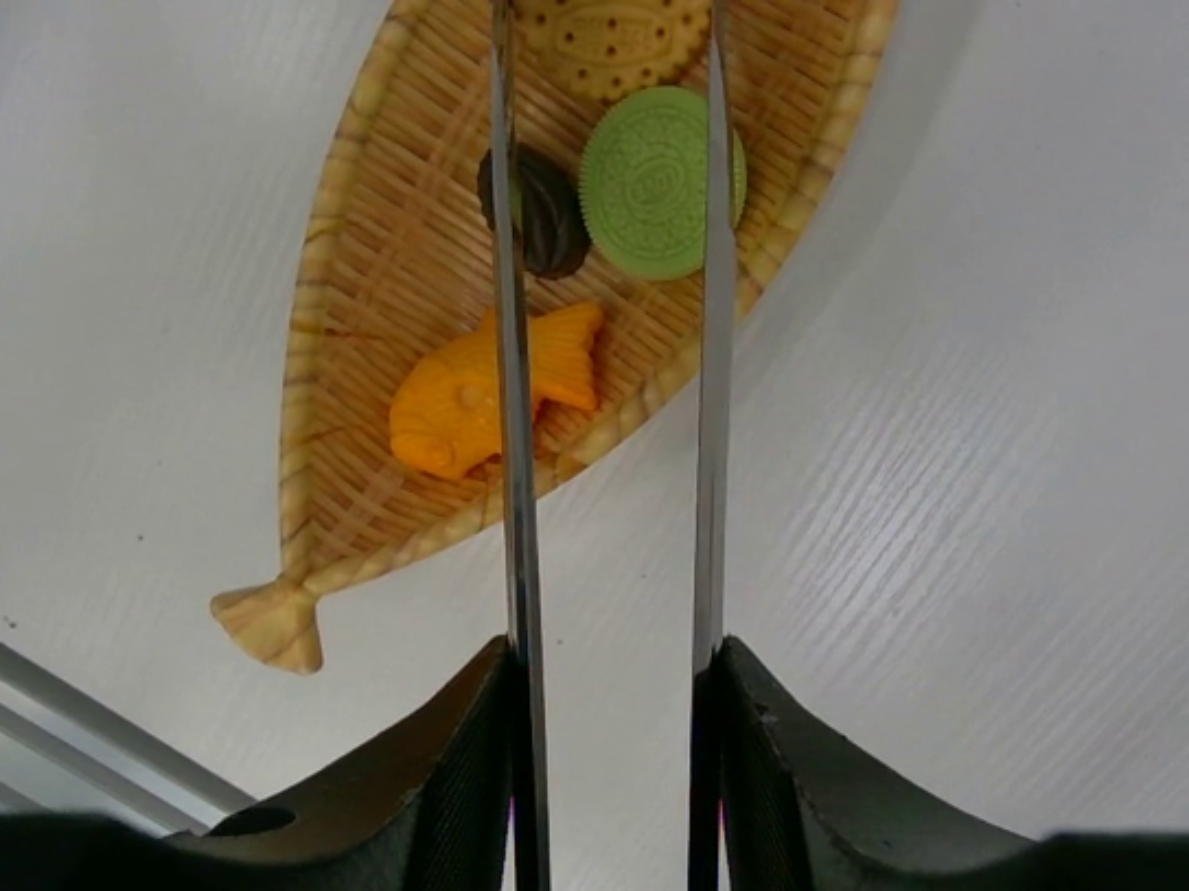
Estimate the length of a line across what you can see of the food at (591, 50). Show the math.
Actual size ≈ 4.1 cm
Opposite edges: (528, 50), (697, 50)
Size in the image = 697 − 528 = 169 px
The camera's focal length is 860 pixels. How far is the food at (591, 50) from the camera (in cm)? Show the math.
Distance = focal length × actual size ÷ size in the image = 860 × 4.1 ÷ 169 = 20.9 cm
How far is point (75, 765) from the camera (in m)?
0.299
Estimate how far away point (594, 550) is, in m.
0.258
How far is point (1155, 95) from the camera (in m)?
0.209
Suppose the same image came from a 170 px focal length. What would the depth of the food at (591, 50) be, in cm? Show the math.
Distance = focal length × actual size ÷ size in the image = 170 × 4.1 ÷ 169 = 4.1 cm
